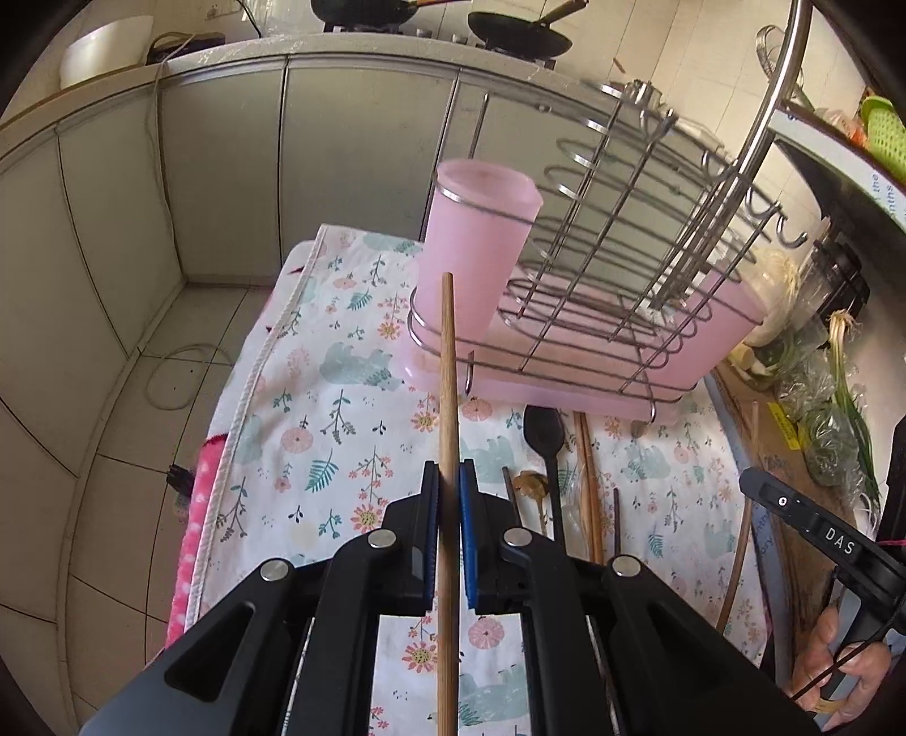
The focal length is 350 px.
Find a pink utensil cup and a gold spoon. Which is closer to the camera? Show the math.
Pink utensil cup: at (475, 249), depth ≈ 17.8 cm
Gold spoon: at (529, 483), depth ≈ 24.0 cm
Comparison: 17.8 < 24.0
Closer: pink utensil cup
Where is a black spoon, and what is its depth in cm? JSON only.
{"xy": [545, 436], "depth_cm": 26.0}
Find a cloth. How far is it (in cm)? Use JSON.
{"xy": [317, 408], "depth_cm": 24.4}
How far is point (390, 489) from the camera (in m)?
0.221
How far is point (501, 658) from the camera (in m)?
0.162
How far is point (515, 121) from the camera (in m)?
0.631
